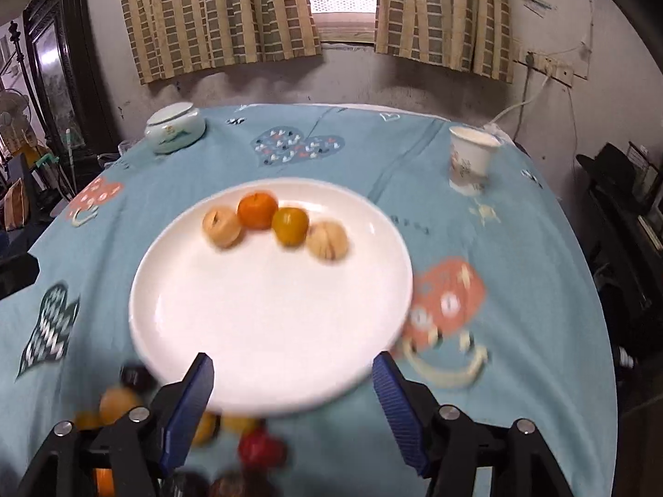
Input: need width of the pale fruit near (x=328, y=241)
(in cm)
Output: 4.0 cm
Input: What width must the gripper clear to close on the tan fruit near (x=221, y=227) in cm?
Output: 4.0 cm
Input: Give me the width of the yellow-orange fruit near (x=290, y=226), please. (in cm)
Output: 3.7 cm
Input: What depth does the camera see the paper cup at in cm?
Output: 28.5 cm
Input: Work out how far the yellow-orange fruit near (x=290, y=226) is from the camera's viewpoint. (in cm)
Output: 26.8 cm
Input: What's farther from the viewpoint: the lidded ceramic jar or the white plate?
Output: the lidded ceramic jar
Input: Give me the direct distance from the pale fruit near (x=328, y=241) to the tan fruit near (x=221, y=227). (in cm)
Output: 10.9 cm
